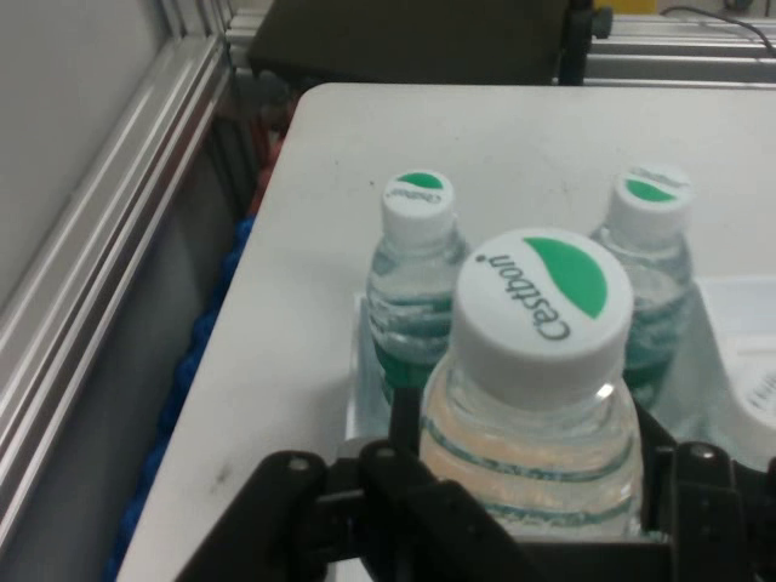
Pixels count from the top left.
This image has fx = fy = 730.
Operator: Output the position of the neighbour bottle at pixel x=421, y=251 relative to the camera: x, y, z in meters, axes x right, y down, z forward.
Robot: (0.014, -0.017, 0.325)
